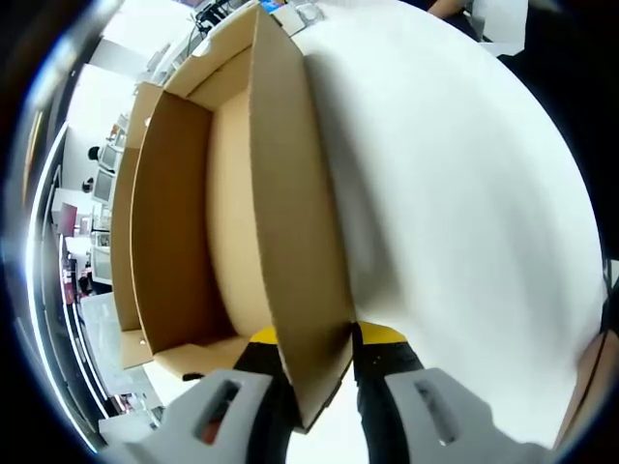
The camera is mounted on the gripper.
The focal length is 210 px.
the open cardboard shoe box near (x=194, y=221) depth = 0.191 metres
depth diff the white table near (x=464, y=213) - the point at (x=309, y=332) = 0.030 metres
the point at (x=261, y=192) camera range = 0.069 metres
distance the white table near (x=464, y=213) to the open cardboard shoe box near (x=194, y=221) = 0.244 metres
